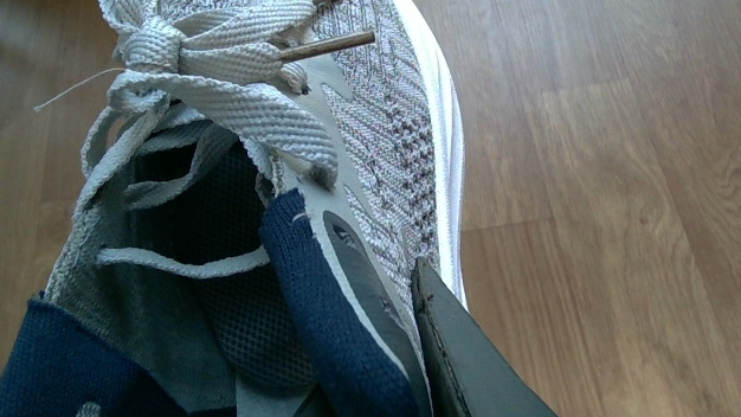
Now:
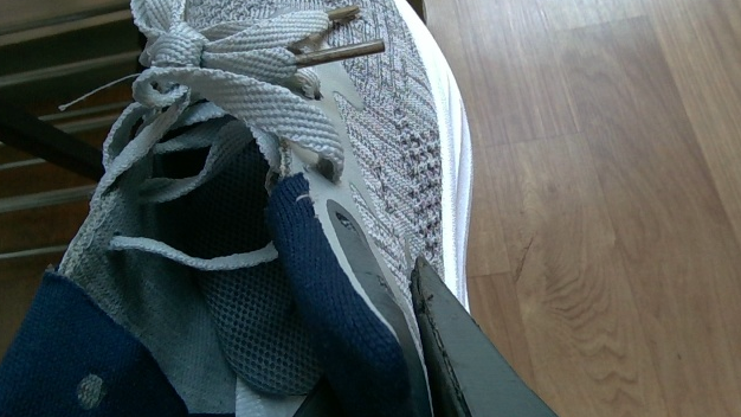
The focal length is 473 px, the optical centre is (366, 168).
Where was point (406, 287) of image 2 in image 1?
on the gripper
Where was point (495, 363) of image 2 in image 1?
on the gripper
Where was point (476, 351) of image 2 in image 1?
on the gripper
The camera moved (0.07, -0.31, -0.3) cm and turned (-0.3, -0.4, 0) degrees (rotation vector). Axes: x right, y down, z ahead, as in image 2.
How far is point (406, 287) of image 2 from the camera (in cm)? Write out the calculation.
In image 1: it moves with the camera, so can't triangulate
Depth by eye ≈ 8.2 cm
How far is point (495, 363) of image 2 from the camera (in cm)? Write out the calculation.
In image 1: it moves with the camera, so can't triangulate
Depth by eye ≈ 6.8 cm
